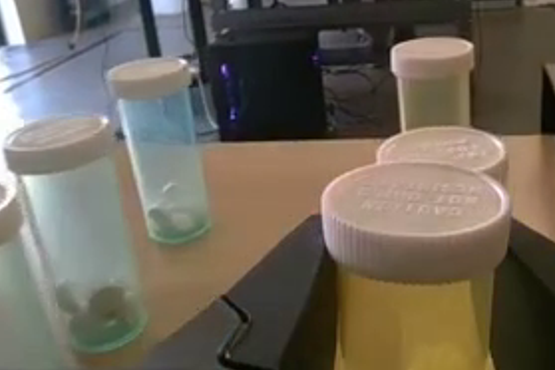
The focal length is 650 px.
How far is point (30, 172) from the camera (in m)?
0.15
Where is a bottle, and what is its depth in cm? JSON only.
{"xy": [60, 148], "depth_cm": 15.4}
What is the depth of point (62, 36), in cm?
508.7
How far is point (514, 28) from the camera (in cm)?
442.1
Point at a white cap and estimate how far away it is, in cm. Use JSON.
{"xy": [414, 215], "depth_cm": 8.5}
